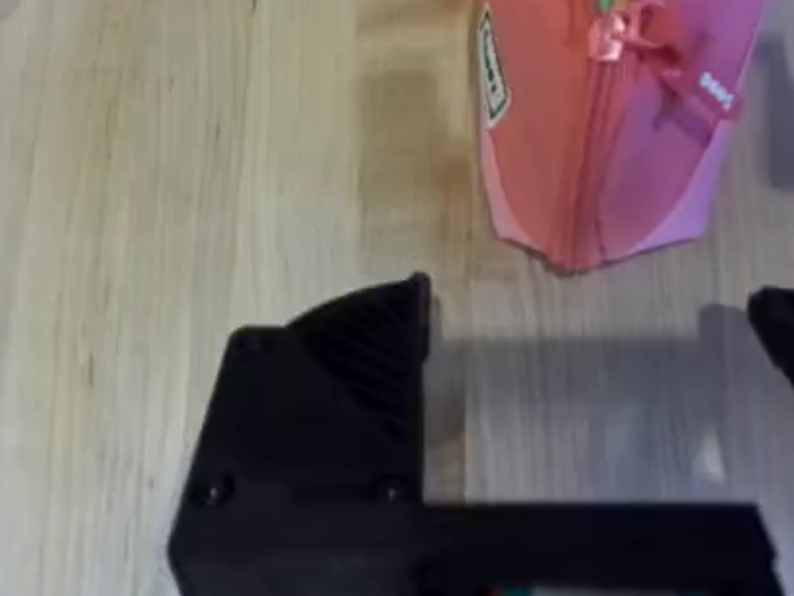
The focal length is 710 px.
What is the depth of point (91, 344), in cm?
28.0
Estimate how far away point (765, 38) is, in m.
0.28
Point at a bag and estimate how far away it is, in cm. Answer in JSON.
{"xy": [608, 83], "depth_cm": 18.8}
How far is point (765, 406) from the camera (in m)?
0.25
